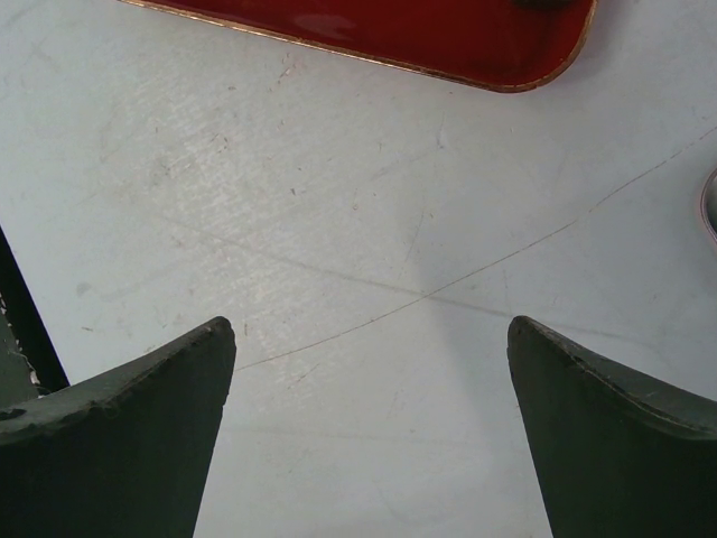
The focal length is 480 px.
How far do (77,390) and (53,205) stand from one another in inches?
8.69

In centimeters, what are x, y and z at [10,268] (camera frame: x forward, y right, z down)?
(28.1, -20.1, 0.0)

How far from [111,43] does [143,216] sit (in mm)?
93

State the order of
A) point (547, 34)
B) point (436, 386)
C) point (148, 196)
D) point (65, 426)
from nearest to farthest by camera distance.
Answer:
point (65, 426)
point (547, 34)
point (436, 386)
point (148, 196)

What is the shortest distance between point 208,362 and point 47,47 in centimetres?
23.6

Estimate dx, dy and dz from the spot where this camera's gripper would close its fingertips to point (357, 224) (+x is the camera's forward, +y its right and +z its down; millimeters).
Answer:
(90, -3, -40)

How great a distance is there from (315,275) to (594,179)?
139mm

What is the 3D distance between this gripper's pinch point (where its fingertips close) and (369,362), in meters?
0.099

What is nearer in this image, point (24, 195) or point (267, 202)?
point (267, 202)

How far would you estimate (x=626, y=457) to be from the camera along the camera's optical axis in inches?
3.09

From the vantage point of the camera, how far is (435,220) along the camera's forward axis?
23.1 centimetres

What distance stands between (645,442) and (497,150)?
0.172 m

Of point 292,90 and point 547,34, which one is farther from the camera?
point 292,90

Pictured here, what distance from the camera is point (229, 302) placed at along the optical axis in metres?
0.255

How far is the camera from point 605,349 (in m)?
0.221

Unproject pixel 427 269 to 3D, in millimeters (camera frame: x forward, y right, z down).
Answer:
(234, 34, 0)

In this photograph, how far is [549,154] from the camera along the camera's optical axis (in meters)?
0.219

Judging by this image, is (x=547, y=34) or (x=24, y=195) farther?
(x=24, y=195)

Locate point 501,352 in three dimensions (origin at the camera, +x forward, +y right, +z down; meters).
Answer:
(0.231, 0.069, 0.040)

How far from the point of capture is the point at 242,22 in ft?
0.750

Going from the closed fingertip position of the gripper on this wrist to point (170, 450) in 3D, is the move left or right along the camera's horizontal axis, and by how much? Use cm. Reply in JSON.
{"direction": "left", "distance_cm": 4.3}

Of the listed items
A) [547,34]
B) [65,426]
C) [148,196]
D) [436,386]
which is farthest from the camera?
[148,196]

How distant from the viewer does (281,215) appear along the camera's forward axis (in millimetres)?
246

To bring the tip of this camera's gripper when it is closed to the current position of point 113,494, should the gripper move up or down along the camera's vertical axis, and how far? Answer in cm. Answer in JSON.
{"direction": "down", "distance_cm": 2.0}

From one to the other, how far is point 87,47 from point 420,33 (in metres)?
0.177

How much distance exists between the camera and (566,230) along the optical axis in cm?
22.0

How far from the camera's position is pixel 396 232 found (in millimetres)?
236
